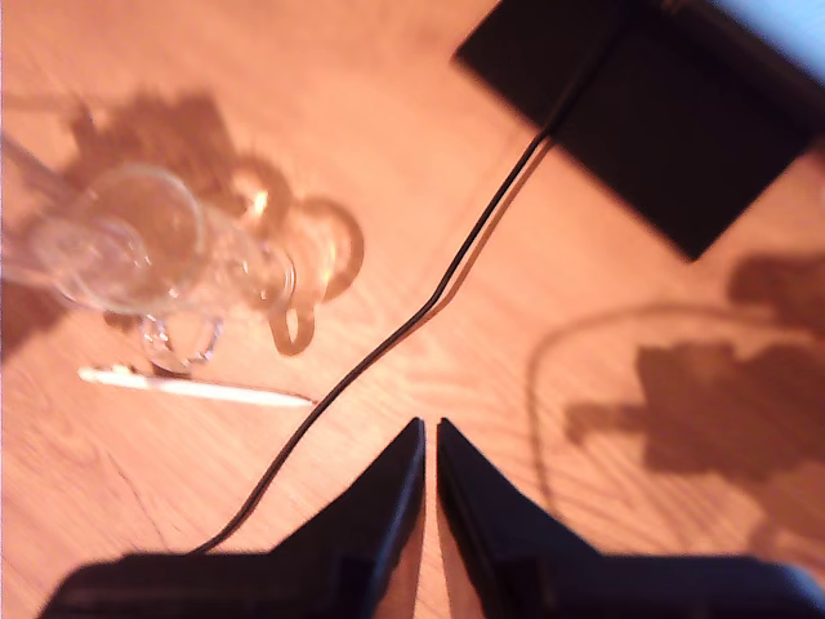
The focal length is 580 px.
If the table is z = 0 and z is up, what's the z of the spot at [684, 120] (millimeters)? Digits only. 0
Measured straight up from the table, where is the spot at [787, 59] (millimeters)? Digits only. 120
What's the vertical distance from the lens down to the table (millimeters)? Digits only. 337
